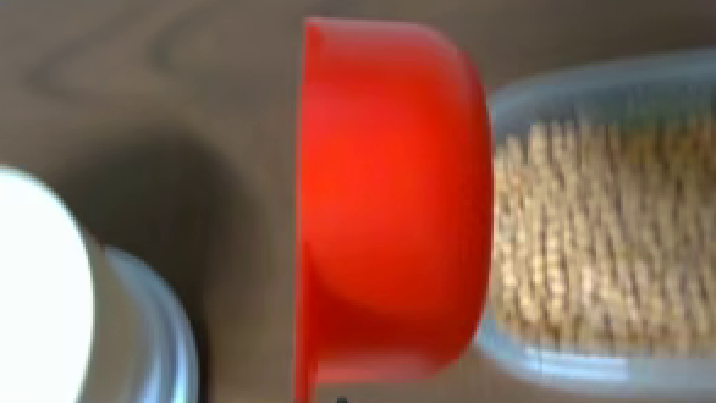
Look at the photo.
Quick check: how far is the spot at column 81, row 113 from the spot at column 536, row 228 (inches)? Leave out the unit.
12.0
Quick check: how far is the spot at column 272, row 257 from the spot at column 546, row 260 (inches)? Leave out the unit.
6.0
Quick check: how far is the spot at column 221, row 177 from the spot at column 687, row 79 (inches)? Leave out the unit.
9.4
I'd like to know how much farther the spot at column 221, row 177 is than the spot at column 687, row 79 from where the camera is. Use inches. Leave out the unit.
5.2
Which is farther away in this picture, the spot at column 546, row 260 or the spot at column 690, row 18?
spot at column 690, row 18
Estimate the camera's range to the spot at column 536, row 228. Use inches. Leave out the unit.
12.4
